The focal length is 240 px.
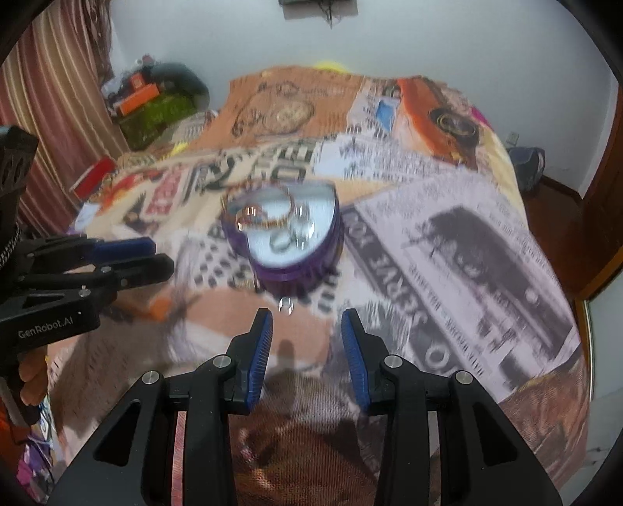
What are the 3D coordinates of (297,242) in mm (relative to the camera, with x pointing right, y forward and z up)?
(-4, 174, 11)

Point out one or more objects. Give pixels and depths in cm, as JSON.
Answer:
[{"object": "purple heart-shaped tin", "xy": [296, 273], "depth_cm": 15.6}]

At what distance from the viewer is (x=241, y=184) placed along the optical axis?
268 millimetres

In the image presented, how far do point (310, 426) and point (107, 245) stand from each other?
0.18 metres

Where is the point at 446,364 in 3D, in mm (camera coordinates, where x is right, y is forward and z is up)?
(86, 116, -64)

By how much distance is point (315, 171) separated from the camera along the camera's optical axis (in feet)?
0.87

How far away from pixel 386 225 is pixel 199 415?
0.649 ft

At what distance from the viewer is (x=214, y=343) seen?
0.14 meters

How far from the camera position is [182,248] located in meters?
0.21

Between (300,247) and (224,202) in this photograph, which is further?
(224,202)

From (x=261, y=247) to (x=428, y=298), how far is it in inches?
4.87

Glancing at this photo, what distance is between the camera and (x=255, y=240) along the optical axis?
0.569 ft

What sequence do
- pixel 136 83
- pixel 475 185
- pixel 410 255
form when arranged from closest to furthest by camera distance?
pixel 410 255
pixel 475 185
pixel 136 83

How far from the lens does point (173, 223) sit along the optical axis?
0.826 ft

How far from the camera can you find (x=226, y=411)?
0.06 m

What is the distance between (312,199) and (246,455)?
0.19 m

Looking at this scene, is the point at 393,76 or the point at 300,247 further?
the point at 393,76

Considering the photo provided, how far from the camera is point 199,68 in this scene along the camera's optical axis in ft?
3.87
